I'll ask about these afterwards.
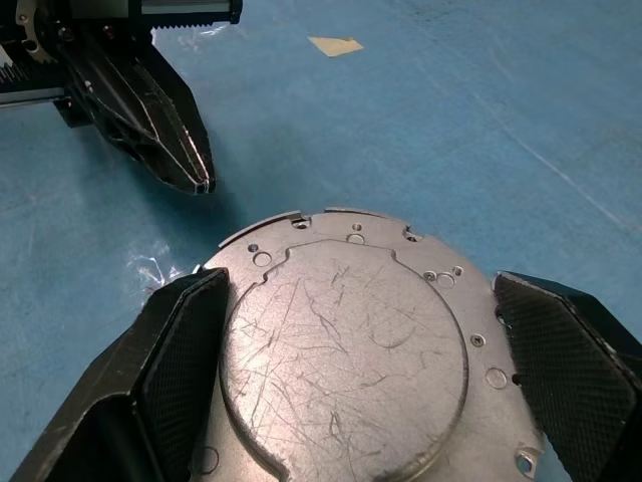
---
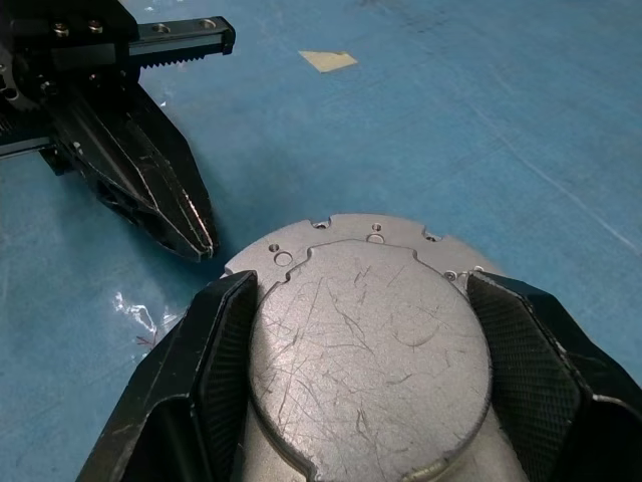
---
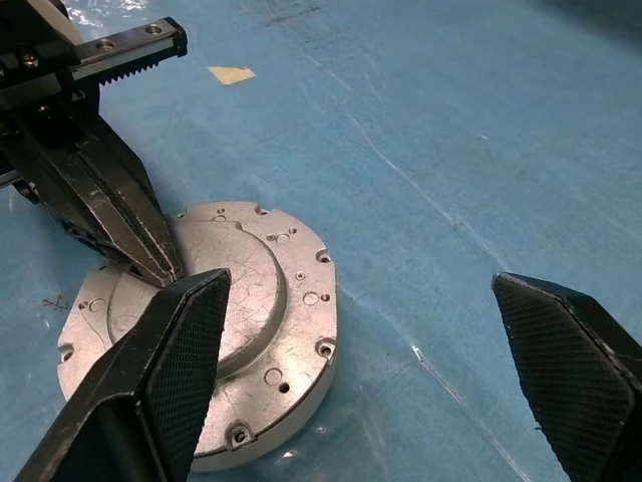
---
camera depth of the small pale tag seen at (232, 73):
30.6 cm.
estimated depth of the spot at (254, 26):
36.0 cm.
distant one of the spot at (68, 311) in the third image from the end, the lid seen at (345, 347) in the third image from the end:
The spot at (68, 311) in the third image from the end.
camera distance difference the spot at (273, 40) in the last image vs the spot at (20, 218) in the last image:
13.0 cm.
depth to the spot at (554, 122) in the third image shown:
27.8 cm.
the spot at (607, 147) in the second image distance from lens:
21.0 cm.
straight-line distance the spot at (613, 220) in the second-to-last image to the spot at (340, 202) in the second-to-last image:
12.4 cm.
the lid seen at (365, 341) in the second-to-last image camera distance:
8.5 cm.
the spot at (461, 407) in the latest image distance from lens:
15.7 cm.
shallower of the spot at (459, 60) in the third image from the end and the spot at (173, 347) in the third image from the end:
The spot at (173, 347) in the third image from the end.
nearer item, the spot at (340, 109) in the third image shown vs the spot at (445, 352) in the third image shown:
The spot at (445, 352) in the third image shown.
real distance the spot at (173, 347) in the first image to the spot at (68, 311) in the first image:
10.2 cm.
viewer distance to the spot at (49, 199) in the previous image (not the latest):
18.5 cm.
